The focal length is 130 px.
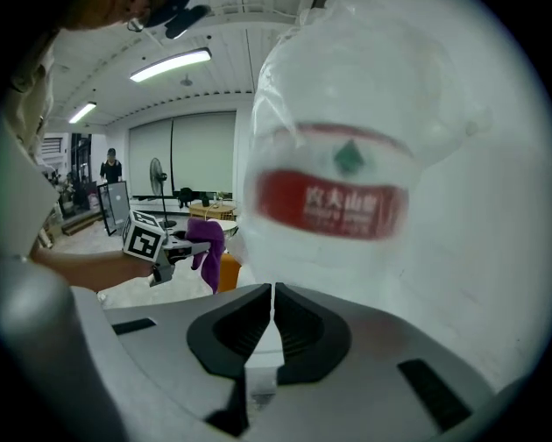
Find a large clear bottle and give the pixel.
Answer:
(363, 173)

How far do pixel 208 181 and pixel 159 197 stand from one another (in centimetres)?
163.9

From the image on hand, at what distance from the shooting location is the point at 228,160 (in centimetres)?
269.6

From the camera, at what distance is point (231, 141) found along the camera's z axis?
99.90 inches

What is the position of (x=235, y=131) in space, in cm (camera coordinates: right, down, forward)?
(-83.3, -184.0, 235.4)

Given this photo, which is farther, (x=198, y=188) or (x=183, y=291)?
(x=198, y=188)

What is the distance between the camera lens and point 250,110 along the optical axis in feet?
7.21

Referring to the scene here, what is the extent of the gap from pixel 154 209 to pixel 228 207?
99.96 inches

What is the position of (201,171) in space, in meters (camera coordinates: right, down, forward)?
(-1.728, -1.158, 2.765)

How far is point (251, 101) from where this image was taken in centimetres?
211.0

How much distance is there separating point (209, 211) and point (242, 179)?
1.05 m

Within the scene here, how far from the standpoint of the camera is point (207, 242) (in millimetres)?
303

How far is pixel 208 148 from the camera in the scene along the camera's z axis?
2.57 meters

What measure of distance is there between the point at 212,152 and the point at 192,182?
90.1cm

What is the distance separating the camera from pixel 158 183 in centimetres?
210.1

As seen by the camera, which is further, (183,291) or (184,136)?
(184,136)

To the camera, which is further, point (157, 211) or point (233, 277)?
point (157, 211)

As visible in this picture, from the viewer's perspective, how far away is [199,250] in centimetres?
28.8
